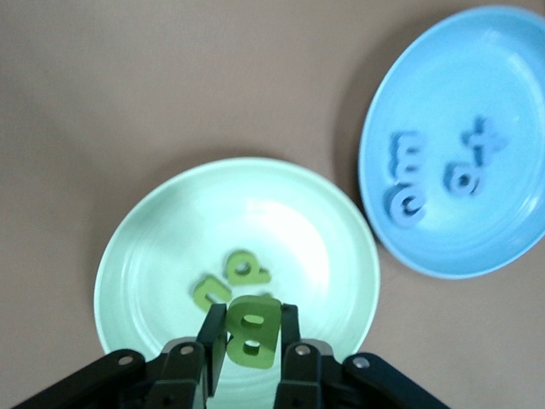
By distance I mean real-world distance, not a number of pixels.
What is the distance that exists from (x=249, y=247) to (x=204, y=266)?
0.116 feet

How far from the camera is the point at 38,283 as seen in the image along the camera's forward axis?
0.23m

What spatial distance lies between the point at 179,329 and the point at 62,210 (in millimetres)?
116

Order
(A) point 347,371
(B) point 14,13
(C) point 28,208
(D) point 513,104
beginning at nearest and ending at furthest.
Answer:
1. (A) point 347,371
2. (B) point 14,13
3. (C) point 28,208
4. (D) point 513,104

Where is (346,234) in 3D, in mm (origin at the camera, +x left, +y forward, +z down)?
(-55, 255, 23)

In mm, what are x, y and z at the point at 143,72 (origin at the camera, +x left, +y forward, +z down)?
(82, 215, -84)

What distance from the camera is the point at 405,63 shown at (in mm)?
229

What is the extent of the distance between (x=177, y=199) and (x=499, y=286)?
303 mm

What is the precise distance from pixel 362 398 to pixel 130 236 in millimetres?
166

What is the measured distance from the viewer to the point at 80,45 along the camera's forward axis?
20.5 centimetres

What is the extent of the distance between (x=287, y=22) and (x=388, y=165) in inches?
4.94

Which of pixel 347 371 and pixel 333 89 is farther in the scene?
pixel 333 89

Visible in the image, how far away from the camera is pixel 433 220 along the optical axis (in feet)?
0.91

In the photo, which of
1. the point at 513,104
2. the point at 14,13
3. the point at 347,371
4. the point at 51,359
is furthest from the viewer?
the point at 513,104

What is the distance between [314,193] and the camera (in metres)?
0.24

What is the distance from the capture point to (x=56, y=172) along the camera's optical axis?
217 mm

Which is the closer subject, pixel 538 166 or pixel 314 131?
pixel 314 131

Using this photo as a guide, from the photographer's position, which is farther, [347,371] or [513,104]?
[513,104]

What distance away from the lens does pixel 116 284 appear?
0.727ft

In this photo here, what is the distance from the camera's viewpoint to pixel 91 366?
107 millimetres

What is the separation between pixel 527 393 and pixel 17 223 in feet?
1.62

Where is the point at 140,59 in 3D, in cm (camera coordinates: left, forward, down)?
(8.3, 21.3, -9.1)

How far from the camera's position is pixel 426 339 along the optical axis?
1.021ft
